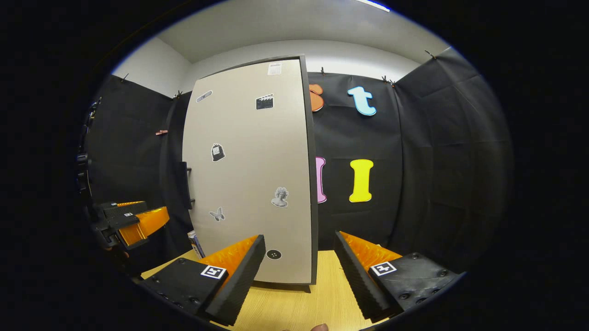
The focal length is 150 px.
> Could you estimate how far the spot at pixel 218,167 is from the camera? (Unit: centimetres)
31.7
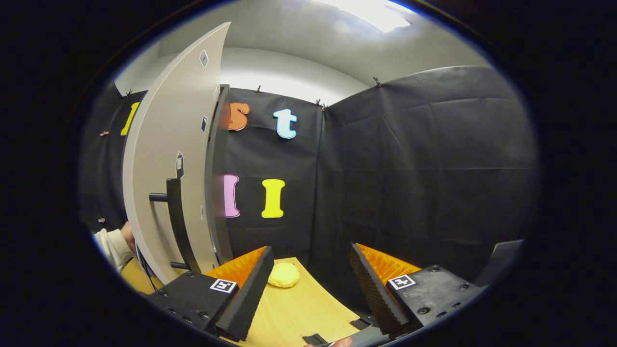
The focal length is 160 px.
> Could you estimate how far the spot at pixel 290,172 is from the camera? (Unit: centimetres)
99.2
